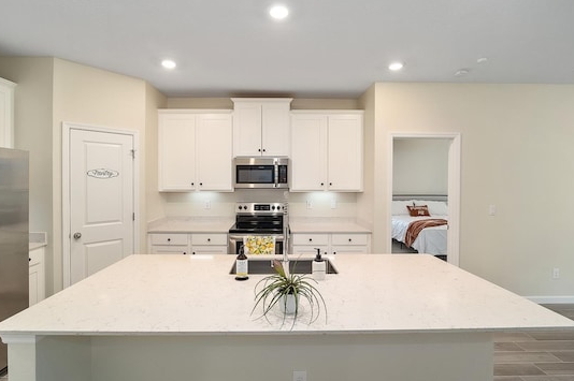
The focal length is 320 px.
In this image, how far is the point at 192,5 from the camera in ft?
6.73

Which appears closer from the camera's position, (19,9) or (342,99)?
(19,9)

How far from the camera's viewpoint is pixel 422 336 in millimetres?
1695

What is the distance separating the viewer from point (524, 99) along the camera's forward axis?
151 inches

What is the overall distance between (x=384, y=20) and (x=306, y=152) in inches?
81.5

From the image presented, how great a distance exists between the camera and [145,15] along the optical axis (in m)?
2.17

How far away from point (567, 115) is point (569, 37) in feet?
5.73

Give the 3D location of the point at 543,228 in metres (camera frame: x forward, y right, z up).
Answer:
(3.90, 3.09, -0.45)

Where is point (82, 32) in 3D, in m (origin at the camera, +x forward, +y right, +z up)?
(2.42, -1.62, 1.25)

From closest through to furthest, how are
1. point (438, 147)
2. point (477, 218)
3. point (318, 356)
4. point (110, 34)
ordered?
1. point (318, 356)
2. point (110, 34)
3. point (477, 218)
4. point (438, 147)

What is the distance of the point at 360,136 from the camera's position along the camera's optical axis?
4.15m

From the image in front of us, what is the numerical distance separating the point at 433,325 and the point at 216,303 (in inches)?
39.6

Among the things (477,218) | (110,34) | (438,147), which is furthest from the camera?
(438,147)

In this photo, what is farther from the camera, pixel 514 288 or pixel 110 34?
pixel 514 288

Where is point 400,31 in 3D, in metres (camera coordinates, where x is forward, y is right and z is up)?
(2.44, 0.88, 1.24)

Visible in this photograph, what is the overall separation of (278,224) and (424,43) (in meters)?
2.59

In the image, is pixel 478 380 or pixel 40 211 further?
pixel 40 211

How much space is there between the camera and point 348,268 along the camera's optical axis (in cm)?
223

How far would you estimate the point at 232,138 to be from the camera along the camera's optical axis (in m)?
4.11

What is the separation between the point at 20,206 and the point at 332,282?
2.44 m

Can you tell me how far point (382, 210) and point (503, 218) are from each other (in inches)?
58.8

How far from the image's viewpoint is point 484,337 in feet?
5.66

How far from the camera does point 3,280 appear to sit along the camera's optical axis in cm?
229
